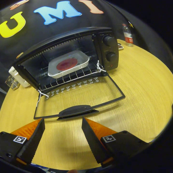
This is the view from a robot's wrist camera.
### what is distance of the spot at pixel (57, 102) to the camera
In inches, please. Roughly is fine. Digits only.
9

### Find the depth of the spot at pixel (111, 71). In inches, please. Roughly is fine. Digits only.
11

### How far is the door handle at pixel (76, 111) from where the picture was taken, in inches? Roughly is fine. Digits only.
7

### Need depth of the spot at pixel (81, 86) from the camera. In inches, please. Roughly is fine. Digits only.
10

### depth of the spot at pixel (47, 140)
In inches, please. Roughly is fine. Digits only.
6

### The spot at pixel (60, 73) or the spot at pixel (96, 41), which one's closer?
spot at pixel (96, 41)

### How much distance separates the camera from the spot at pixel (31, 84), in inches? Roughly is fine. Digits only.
9

